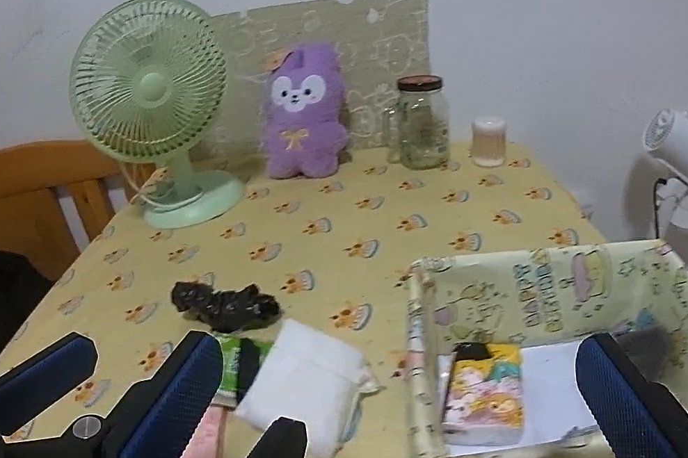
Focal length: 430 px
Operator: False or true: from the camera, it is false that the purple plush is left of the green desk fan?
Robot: true
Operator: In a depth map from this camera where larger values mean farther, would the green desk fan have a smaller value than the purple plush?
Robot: yes
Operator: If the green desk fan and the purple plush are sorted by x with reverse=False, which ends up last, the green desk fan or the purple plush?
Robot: the purple plush
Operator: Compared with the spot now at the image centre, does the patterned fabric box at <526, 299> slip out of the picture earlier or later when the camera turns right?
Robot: later
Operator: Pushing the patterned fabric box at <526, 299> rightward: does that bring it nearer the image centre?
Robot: no
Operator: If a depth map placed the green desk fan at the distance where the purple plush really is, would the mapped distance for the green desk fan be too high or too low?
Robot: too high
